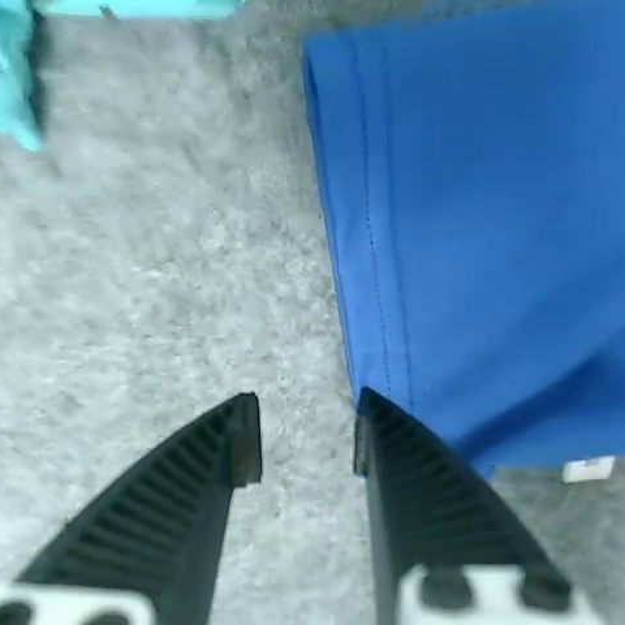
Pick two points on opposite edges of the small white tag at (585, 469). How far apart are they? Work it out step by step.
Real size ≈ 1.7 cm
Endpoints: (563, 472), (614, 467)
Apparent size = √((614 − 563)² + (472 − 467)²) = 51 px
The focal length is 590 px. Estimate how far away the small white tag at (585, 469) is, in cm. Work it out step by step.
Distance from the camera = focal length × real size ÷ apparent size = 590 × 1.7 ÷ 51 = 19.7 cm
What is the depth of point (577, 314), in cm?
17.6
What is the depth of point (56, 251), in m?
0.180
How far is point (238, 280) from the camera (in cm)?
18.4
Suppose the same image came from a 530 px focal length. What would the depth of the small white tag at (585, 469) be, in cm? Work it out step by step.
Distance from the camera = focal length × real size ÷ apparent size = 530 × 1.7 ÷ 51 = 17.7 cm
